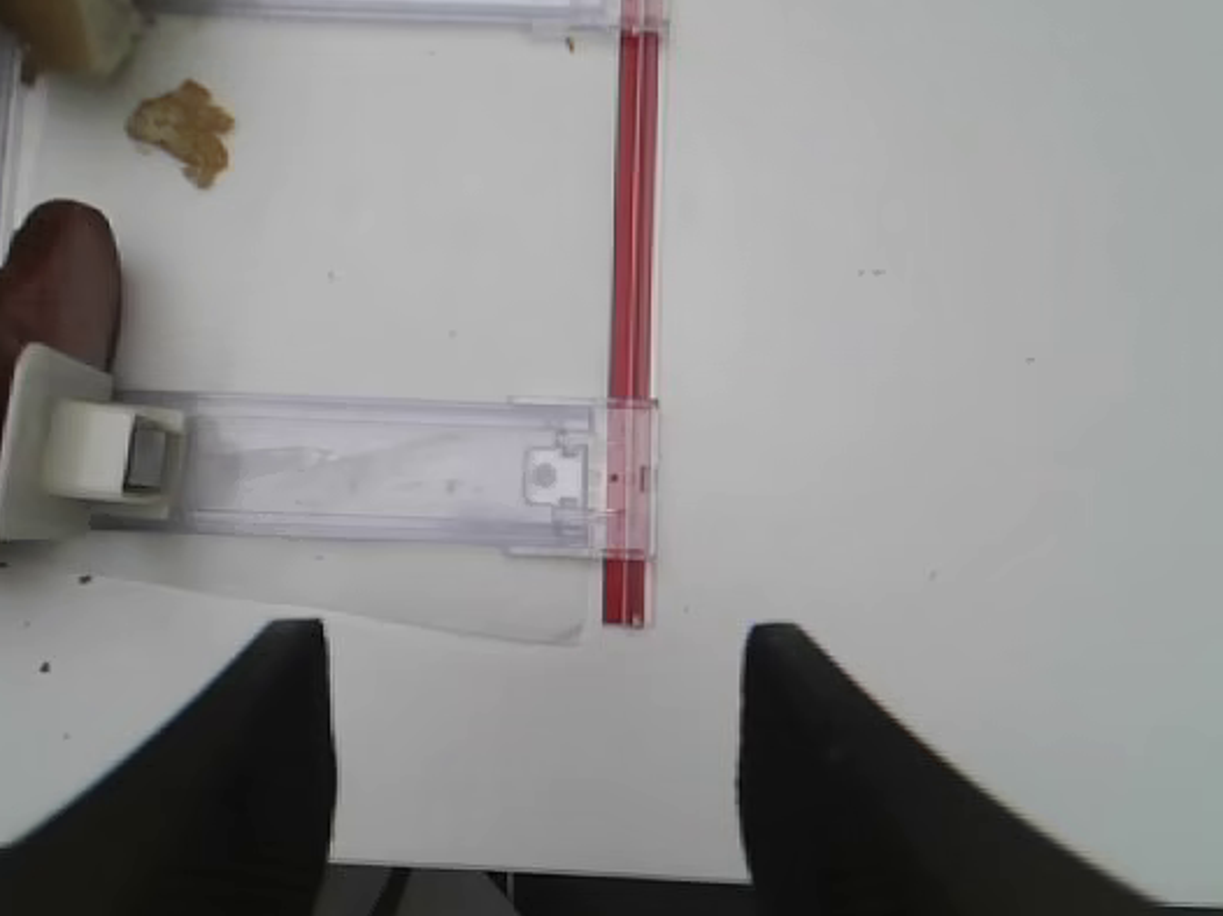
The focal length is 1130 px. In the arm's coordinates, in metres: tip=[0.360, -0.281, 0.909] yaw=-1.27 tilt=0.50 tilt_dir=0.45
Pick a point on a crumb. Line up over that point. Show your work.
Crumb: pixel (177, 119)
Going straight down, the gripper lands at: (583, 609)
Offset right in the image ≈ -0.103 m
Offset up in the image ≈ 0.122 m
Image right, in the arm's axes = (cos(yaw), sin(yaw)) = (cos(-1.27), sin(-1.27)) = (0.296, -0.955)
Image up, in the arm's axes = (-sin(yaw), cos(yaw)) = (0.955, 0.296)
Move = offset right × image right + offset up × image up = -0.103 × (0.296, -0.955) + 0.122 × (0.955, 0.296) = (0.086, 0.134) m
Goal = tip + move = (0.360, -0.281) + (0.086, 0.134) = (0.446, -0.147) m
Length of the move = √(0.086² + 0.134²) = 0.159 m
Lined up to begin with (within 0.02 m)? 0.159 ≥ 0.02, so no
